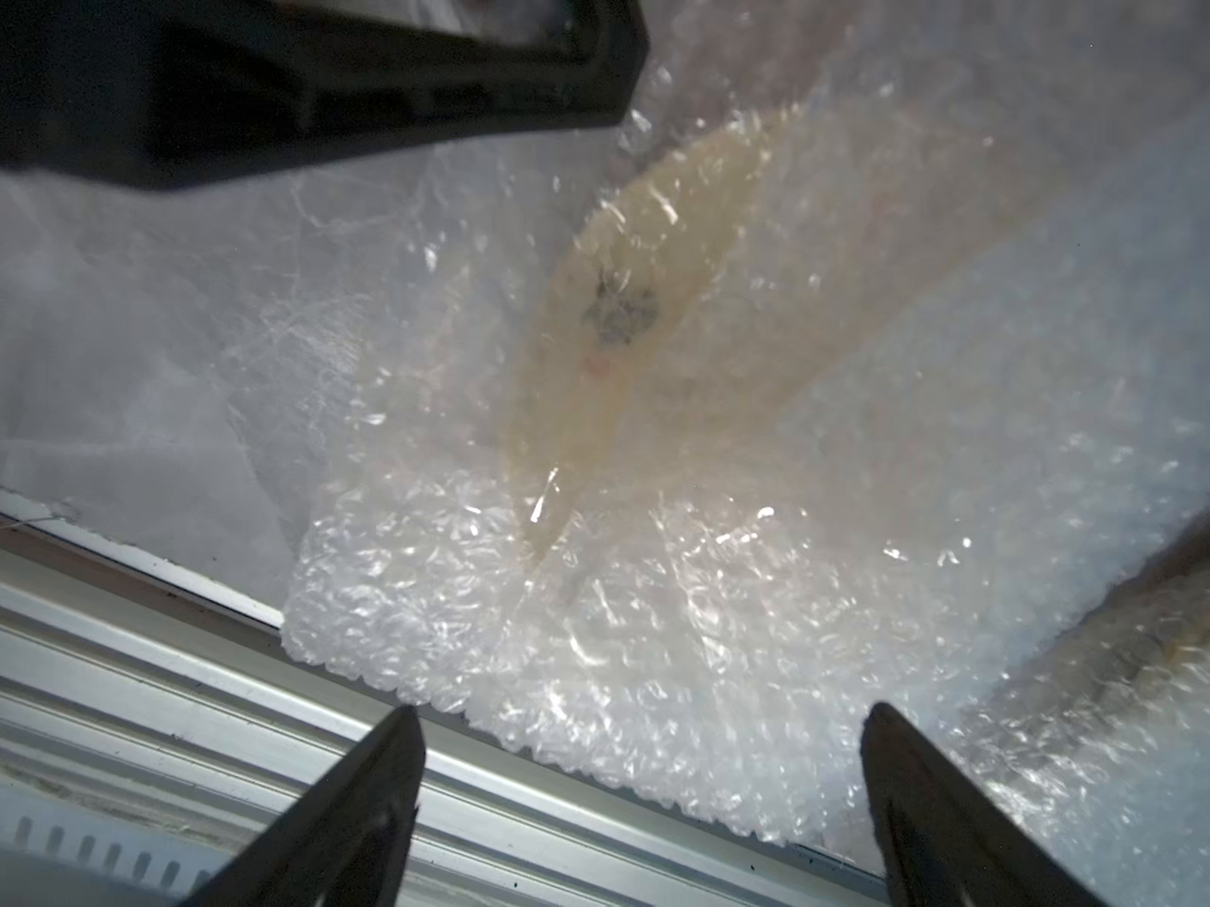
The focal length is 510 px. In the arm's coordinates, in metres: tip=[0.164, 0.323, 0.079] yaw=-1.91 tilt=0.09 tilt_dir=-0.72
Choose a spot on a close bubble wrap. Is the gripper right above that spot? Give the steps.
Close bubble wrap: at (821, 363)
Spot straight below the gripper: (640, 529)
Error right in the picture ≈ 0.051 m
Error up in the picture ≈ 0.050 m
Picture right, in the arm's axes = (cos(yaw), sin(yaw)) = (cos(-1.91), sin(-1.91)) = (-0.333, -0.943)
Picture up, in the arm's axes = (-sin(yaw), cos(yaw)) = (0.943, -0.333)
Move = error right × picture right + error up × picture up = 0.051 × (-0.333, -0.943) + 0.050 × (0.943, -0.333) = (0.030, -0.065) m
Goal = tip + move = (0.164, 0.323) + (0.030, -0.065) = (0.194, 0.258) m
Distance to move = √(0.030² + (-0.065)²) = 0.072 m
Lined up (within 0.02 m)? 0.072 ≥ 0.02, so no
